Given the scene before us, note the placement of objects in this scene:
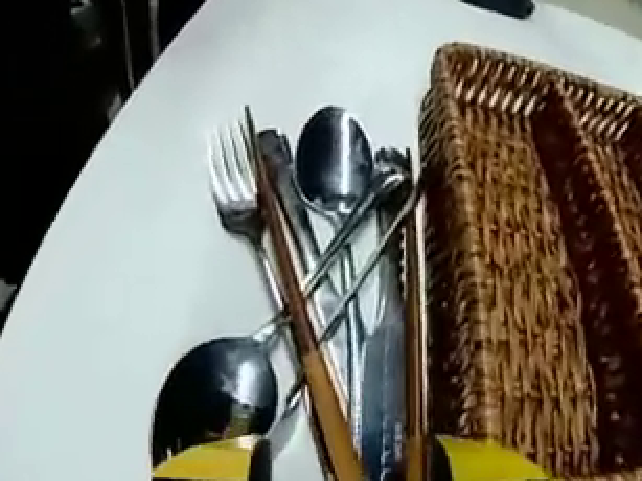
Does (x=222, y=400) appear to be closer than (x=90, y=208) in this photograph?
Yes

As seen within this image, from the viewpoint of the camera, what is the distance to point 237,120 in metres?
0.27

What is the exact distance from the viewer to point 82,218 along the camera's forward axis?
215 millimetres

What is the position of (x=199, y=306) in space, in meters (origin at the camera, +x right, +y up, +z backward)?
(-0.054, -0.029, -0.191)

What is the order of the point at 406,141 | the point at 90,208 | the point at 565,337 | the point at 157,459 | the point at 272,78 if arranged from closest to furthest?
the point at 157,459 → the point at 565,337 → the point at 90,208 → the point at 406,141 → the point at 272,78

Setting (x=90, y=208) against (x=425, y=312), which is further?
(x=90, y=208)

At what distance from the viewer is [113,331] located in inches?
7.06

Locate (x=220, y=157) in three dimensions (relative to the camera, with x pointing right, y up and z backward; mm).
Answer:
(-57, 47, -245)

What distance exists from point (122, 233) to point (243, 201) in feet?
0.21

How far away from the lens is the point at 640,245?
22.7 cm

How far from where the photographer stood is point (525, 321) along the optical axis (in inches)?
7.58

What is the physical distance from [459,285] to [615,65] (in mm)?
431

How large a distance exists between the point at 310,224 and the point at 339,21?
23.9 centimetres

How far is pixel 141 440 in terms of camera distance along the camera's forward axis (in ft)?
0.50

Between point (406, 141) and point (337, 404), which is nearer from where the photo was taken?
point (337, 404)

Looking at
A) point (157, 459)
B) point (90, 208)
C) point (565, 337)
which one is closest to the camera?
point (157, 459)

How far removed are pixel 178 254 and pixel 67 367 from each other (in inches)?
3.00

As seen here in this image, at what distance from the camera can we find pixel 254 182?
0.761 feet

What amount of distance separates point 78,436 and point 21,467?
0.108 ft

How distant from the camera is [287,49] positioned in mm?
327

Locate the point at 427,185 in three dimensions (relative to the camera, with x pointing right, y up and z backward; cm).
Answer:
(5.7, 3.0, -23.2)

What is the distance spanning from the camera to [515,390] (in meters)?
0.17

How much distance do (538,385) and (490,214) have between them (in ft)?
0.32
